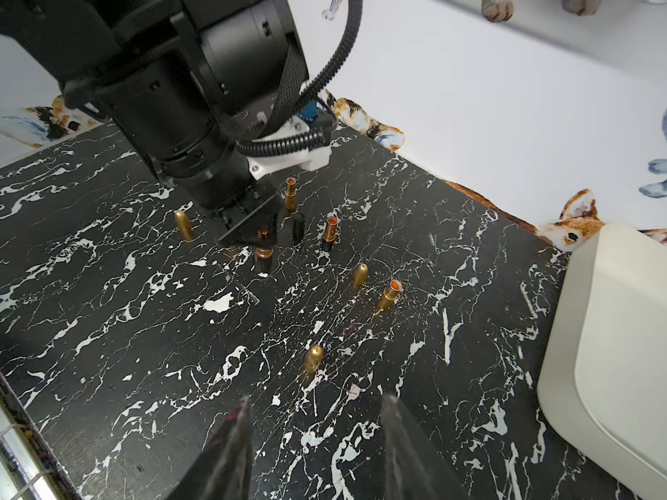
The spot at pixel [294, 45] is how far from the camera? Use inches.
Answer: Somewhere near 6.0 in.
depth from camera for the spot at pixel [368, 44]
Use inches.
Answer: 23.0 in from the camera.
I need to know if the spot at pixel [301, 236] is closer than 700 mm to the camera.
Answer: yes
